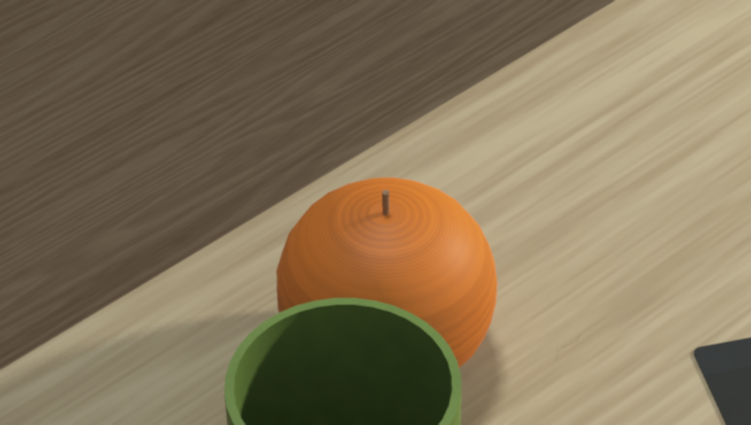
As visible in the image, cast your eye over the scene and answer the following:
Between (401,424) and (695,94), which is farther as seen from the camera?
(695,94)

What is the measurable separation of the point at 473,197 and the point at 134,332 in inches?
6.00

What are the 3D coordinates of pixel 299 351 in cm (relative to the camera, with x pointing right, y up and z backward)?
(-2.5, -4.6, -71.7)

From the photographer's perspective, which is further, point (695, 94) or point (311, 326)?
point (695, 94)

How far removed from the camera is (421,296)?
2.487 feet

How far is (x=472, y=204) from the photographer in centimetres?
88.1

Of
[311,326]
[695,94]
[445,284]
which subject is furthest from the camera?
[695,94]

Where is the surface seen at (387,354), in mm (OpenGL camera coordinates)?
(4, -47, -719)

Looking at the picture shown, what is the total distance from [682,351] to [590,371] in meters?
0.037

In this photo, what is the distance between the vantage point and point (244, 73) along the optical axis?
83.84 inches

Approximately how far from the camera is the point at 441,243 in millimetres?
766

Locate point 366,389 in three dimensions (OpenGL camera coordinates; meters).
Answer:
(-0.003, -0.060, -0.735)

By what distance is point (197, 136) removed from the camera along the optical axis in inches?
81.25

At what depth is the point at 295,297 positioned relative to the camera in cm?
77.3

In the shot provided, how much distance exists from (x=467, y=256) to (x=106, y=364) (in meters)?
0.150

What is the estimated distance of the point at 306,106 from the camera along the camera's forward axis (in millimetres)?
2094

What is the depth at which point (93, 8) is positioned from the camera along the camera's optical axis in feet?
7.237

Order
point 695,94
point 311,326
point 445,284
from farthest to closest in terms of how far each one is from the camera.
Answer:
point 695,94, point 445,284, point 311,326

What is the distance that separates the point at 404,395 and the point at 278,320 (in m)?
0.056

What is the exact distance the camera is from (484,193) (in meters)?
0.886

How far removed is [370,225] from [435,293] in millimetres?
34

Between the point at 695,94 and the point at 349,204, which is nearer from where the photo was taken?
the point at 349,204

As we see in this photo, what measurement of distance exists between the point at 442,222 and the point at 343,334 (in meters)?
0.075
